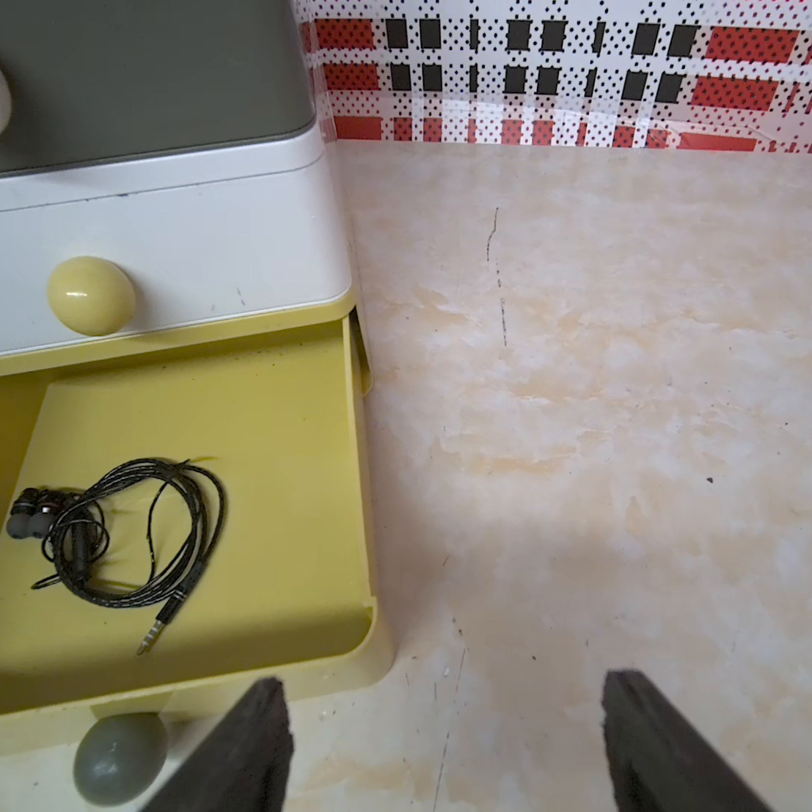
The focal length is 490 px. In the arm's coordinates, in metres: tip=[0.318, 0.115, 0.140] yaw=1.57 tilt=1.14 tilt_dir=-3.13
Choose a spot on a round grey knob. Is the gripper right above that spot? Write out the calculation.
Round grey knob: at (122, 750)
Spot straight below the gripper: (455, 786)
Offset right in the picture ≈ -0.116 m
Offset up in the picture ≈ 0.006 m
Picture right, in the arm's axes = (cos(yaw), sin(yaw)) = (cos(1.57), sin(1.57)) = (0.001, 1.000)
Picture up, in the arm's axes = (-sin(yaw), cos(yaw)) = (-1.000, 0.001)
Move = offset right × picture right + offset up × picture up = -0.116 × (0.001, 1.000) + 0.006 × (-1.000, 0.001) = (-0.006, -0.116) m
New position = tip + move = (0.318, 0.115) + (-0.006, -0.116) = (0.312, -0.001) m
Distance to move = √((-0.006)² + (-0.116)²) = 0.116 m
Lined up (within 0.02 m)? 0.116 ≥ 0.02, so no
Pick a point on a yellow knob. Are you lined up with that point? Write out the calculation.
Yellow knob: at (88, 285)
Spot straight below the gripper: (455, 786)
Offset right in the picture ≈ -0.138 m
Offset up in the picture ≈ 0.138 m
Picture right, in the arm's axes = (cos(yaw), sin(yaw)) = (cos(1.57), sin(1.57)) = (0.001, 1.000)
Picture up, in the arm's axes = (-sin(yaw), cos(yaw)) = (-1.000, 0.001)
Move = offset right × picture right + offset up × picture up = -0.138 × (0.001, 1.000) + 0.138 × (-1.000, 0.001) = (-0.138, -0.138) m
New position = tip + move = (0.318, 0.115) + (-0.138, -0.138) = (0.180, -0.023) m
Distance to move = √((-0.138)² + (-0.138)²) = 0.195 m
Lined up (within 0.02 m)? 0.195 ≥ 0.02, so no
